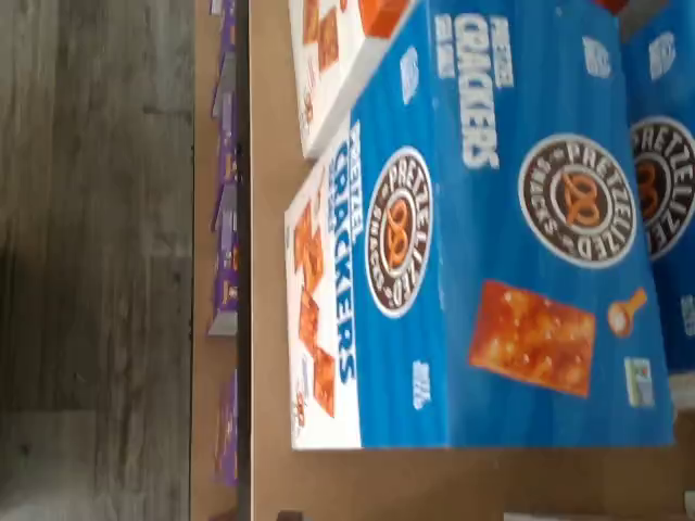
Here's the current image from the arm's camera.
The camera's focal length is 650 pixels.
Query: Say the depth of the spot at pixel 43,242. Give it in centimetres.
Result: 105.0
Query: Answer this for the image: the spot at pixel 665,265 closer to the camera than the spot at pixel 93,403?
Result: yes
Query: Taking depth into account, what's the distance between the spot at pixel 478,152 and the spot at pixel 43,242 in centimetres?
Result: 101.3
